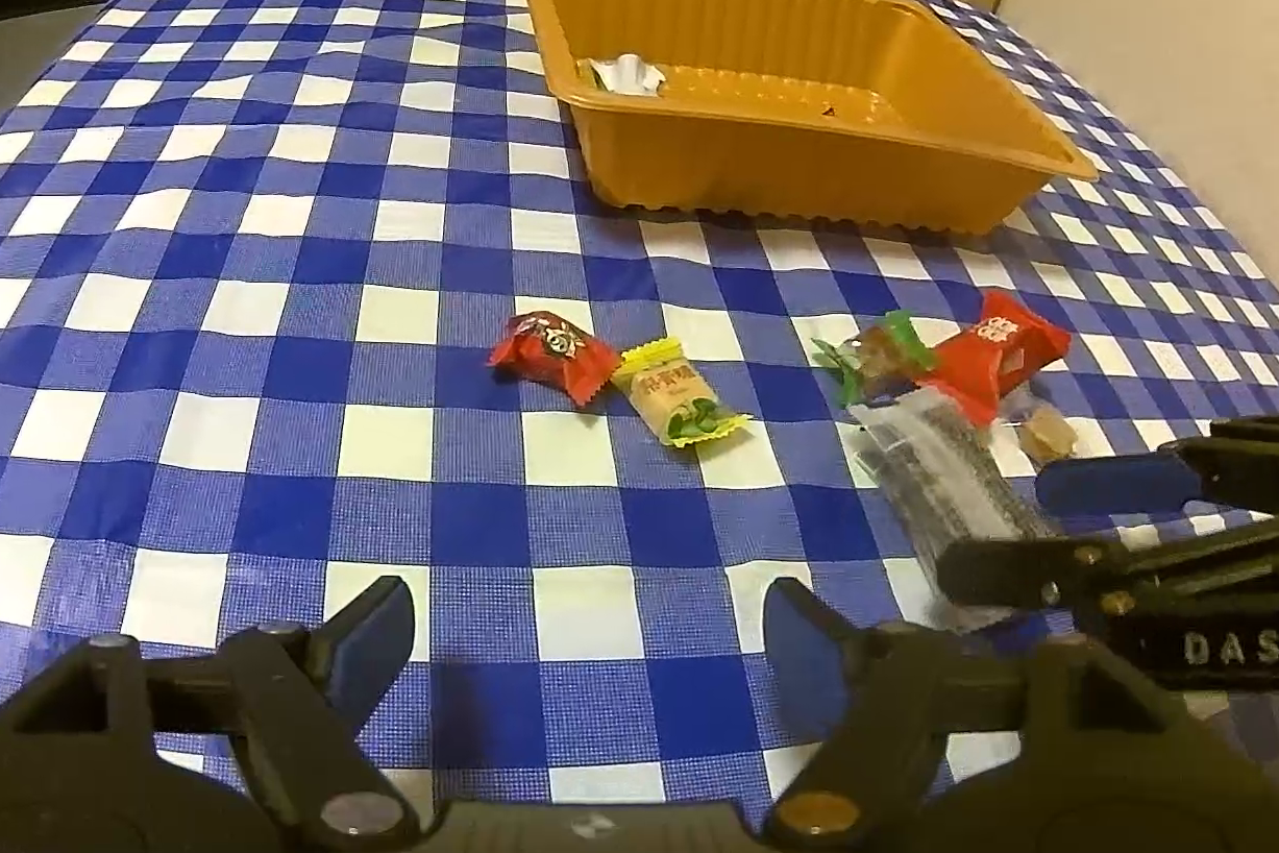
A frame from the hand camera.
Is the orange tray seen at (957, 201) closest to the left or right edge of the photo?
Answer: Right
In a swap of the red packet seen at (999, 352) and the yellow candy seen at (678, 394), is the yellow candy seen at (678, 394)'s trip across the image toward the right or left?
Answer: Right
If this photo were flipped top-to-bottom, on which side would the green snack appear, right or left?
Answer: Right
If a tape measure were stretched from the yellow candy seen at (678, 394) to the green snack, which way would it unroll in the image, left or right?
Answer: Right
